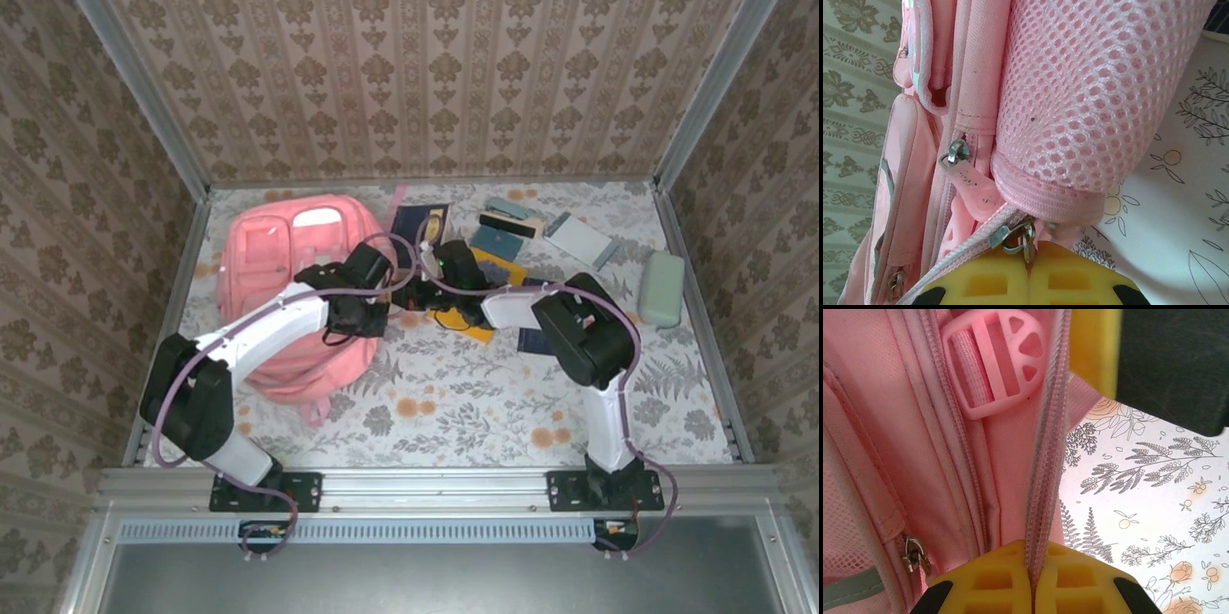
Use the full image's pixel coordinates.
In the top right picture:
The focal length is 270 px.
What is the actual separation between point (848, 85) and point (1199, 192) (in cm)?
56.2

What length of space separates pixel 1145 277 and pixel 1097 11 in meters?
0.12

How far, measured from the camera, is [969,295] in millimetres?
63

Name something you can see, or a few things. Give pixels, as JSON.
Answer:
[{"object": "mesh side pocket", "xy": [1099, 85]}]

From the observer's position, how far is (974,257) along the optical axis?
7.9cm

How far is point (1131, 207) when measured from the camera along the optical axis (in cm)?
14.5

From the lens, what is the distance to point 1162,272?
125 mm

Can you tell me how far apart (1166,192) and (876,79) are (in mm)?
537

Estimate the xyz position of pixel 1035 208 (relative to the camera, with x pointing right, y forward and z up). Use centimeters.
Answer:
(0.2, 6.7, -1.4)

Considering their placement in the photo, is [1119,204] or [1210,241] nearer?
[1210,241]

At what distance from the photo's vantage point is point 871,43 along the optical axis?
18.99 inches

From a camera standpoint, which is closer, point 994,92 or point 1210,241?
point 994,92

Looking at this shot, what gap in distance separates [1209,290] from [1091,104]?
102 millimetres

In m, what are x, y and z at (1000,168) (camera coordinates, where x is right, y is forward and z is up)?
(-0.007, 0.076, -0.005)

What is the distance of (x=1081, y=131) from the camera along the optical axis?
64mm

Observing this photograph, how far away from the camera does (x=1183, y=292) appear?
0.12m

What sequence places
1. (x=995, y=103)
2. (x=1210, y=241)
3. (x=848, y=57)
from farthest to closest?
1. (x=848, y=57)
2. (x=1210, y=241)
3. (x=995, y=103)

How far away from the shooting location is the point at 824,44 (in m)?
0.45
